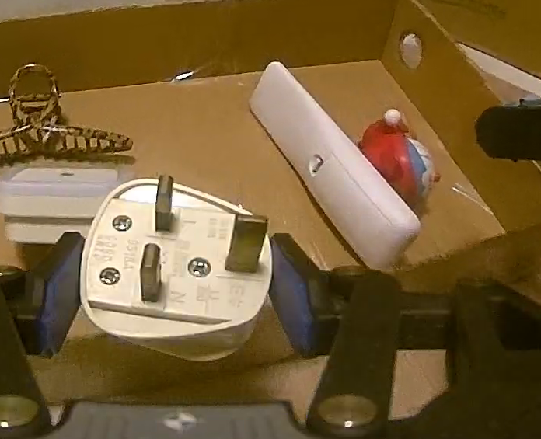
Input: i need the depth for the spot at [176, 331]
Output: 5.3 inches
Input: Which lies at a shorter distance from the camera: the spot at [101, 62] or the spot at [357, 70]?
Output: the spot at [101, 62]
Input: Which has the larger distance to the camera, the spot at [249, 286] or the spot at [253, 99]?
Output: the spot at [253, 99]
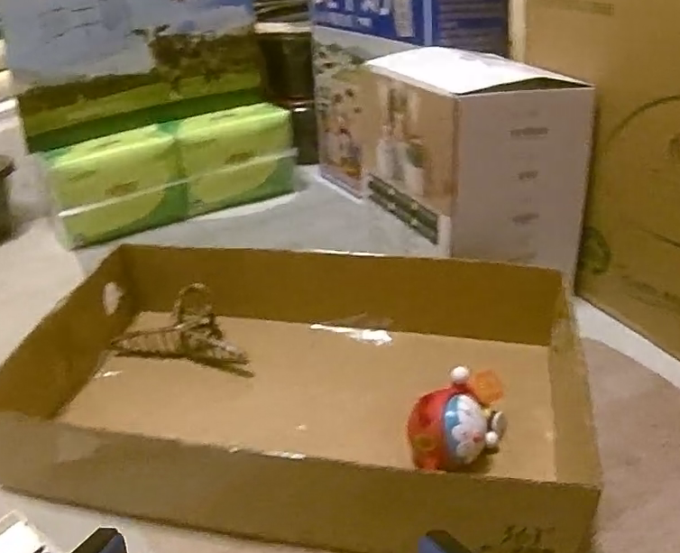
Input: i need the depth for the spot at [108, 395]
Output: 17.3 inches
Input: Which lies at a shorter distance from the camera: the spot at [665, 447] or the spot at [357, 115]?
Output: the spot at [665, 447]
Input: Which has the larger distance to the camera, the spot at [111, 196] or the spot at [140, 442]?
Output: the spot at [111, 196]
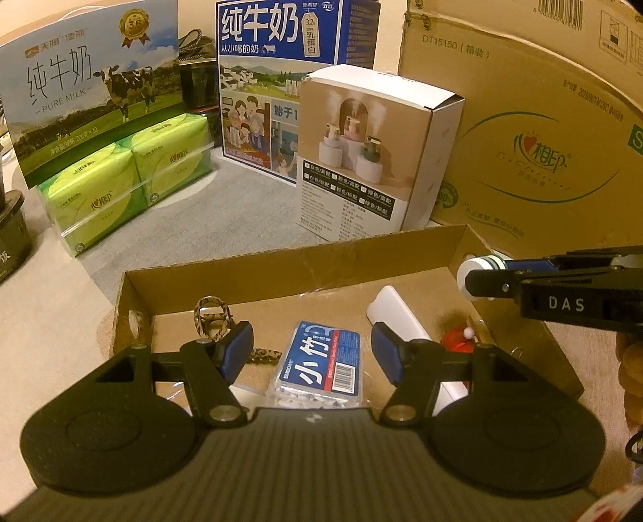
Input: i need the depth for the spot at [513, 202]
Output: 12.2 inches
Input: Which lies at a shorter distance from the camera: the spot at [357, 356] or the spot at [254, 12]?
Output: the spot at [357, 356]
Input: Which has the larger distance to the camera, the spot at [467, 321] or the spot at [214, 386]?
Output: the spot at [467, 321]
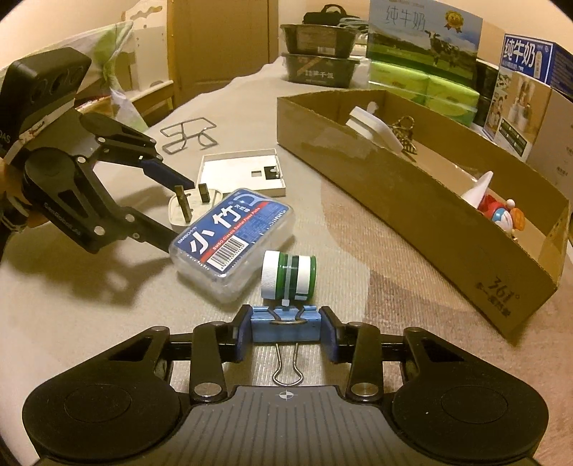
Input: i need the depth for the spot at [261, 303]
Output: 6.8 inches
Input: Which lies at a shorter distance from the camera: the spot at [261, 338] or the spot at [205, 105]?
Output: the spot at [261, 338]
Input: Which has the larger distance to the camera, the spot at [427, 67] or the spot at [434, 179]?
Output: the spot at [427, 67]
